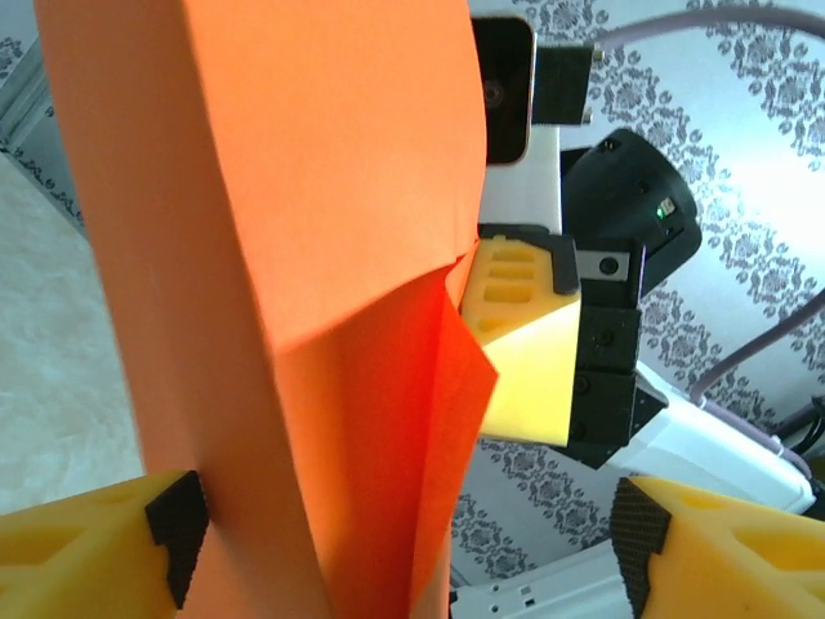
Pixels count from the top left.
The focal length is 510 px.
(1) The orange sheet near (328, 286) — depth? In mm, please. Just the number.
Solution: 79
(2) Align with the orange sheet near (328, 286): left or right?
Solution: left
